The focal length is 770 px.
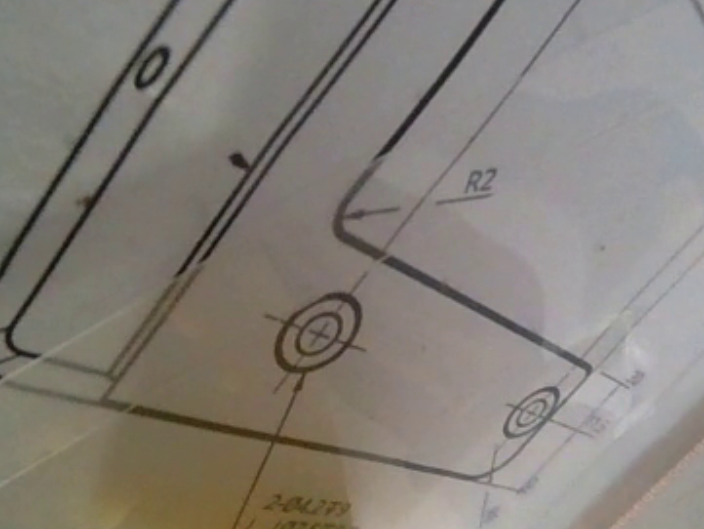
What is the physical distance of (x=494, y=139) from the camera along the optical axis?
62 mm

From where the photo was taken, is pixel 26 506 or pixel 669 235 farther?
pixel 669 235

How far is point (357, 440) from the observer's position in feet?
0.26

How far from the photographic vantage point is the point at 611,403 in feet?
0.35

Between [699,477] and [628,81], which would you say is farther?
[699,477]

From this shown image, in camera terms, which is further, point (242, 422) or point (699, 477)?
point (699, 477)

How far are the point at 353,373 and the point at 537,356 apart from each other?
26 mm

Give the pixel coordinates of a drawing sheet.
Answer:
(272, 127)

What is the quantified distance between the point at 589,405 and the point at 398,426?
3.5 cm

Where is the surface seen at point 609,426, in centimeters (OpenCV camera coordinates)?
(3.7, 2.3, 11.0)

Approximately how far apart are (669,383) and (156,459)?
80 millimetres

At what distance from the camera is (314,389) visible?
0.226 feet

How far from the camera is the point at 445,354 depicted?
3.02 inches

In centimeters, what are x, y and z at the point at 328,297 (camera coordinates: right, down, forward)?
(-0.2, 0.3, 6.3)

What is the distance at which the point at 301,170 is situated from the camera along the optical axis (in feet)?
0.17

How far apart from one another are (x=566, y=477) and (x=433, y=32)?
0.08 meters

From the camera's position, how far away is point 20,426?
53 mm

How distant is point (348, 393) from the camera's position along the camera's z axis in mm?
72
